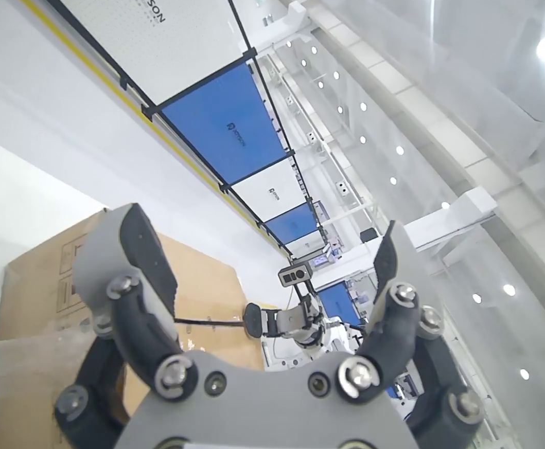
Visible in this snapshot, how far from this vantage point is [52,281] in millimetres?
235

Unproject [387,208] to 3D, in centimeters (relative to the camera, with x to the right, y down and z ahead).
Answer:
(297.8, -41.3, 637.2)

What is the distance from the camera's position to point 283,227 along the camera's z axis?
16.299 ft

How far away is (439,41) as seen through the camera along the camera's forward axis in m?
4.312

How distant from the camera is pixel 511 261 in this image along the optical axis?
14.916 feet

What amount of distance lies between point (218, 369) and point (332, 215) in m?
6.820

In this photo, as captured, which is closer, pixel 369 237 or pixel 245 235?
pixel 245 235

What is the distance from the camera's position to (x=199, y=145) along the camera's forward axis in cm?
275.9

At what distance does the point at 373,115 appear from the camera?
6113 millimetres

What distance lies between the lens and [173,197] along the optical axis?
2.101 m

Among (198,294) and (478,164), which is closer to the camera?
(198,294)

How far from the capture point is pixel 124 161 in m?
1.638

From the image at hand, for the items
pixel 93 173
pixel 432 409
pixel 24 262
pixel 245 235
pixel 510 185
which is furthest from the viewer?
pixel 510 185

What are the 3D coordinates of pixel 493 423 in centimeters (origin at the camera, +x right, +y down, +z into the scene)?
(500.4, 454.3, 521.2)

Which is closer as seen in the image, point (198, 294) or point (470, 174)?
point (198, 294)

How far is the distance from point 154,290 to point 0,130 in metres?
1.421

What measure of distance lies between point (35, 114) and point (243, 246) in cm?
253.1

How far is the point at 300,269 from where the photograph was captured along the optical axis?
1.673ft

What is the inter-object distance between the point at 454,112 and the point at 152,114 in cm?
558.0

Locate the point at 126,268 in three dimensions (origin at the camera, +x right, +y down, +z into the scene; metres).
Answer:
(-0.049, 0.015, 0.081)

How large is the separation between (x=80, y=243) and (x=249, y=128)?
2755mm

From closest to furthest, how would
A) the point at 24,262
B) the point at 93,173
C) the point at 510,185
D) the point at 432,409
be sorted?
the point at 432,409 < the point at 24,262 < the point at 93,173 < the point at 510,185

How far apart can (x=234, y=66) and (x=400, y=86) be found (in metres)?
4.757
